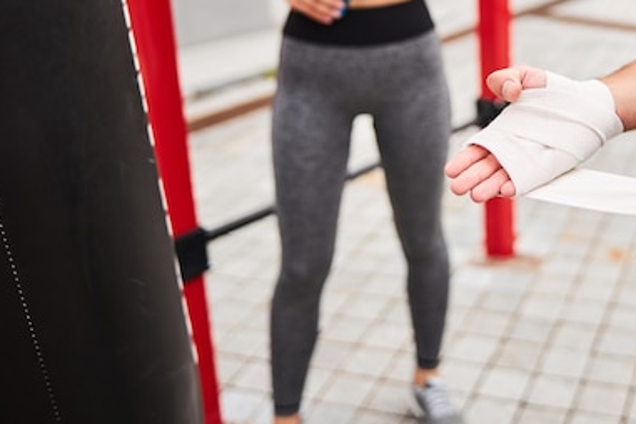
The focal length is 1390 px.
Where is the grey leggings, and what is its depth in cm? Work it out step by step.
Pixel: (321, 182)
Opposite edges: (297, 409), (374, 45)
Apparent size = √((374 − 297)² + (409 − 45)²) = 372 px
Actual size ≈ 71.0 cm
Depth = focal length × actual size ÷ apparent size = 1390 × 71.0 ÷ 372 = 265.3 cm
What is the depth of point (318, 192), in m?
2.611
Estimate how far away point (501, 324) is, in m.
3.284
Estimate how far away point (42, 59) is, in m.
1.693
